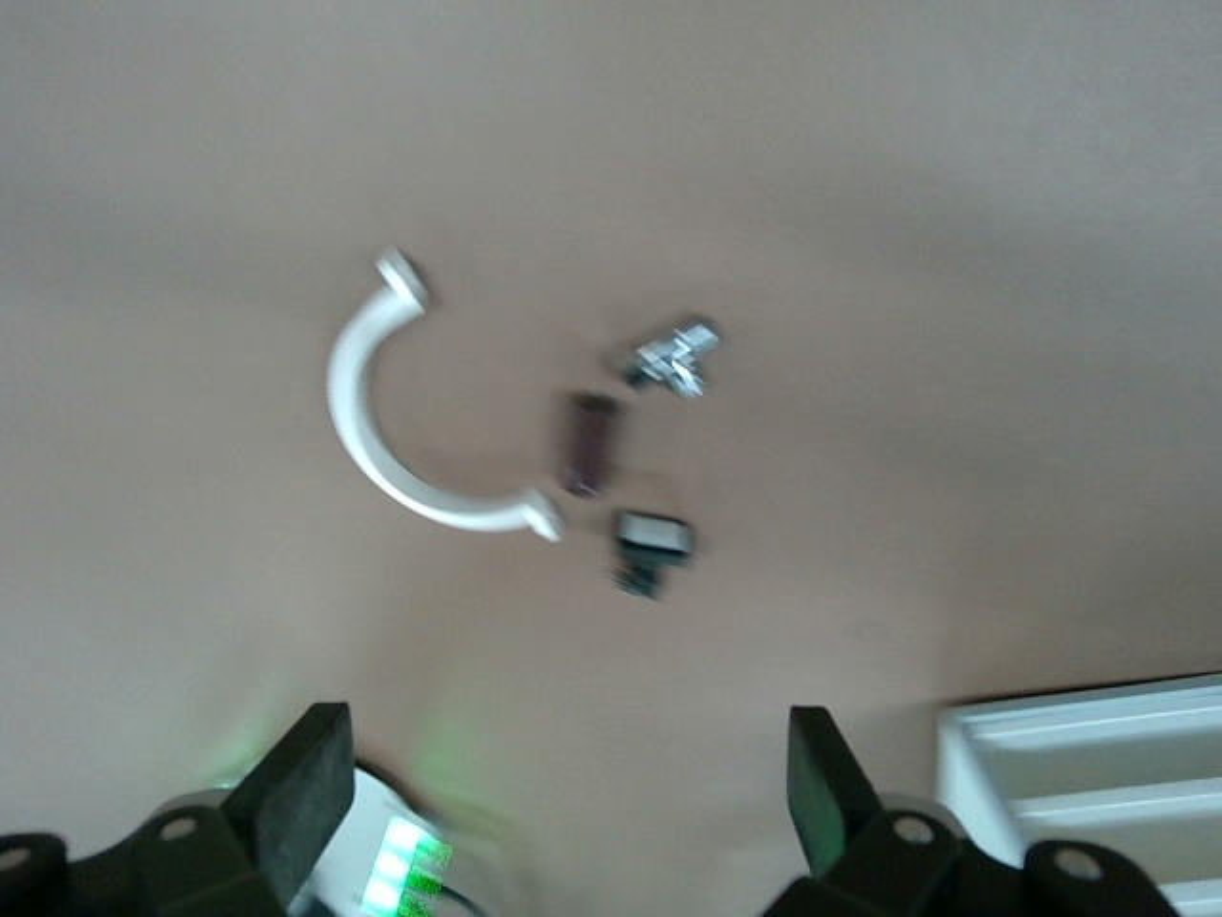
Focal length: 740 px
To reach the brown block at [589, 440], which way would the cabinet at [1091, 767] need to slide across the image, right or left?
left
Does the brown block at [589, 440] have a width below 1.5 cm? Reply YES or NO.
NO
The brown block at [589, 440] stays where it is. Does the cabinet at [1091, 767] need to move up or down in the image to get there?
up
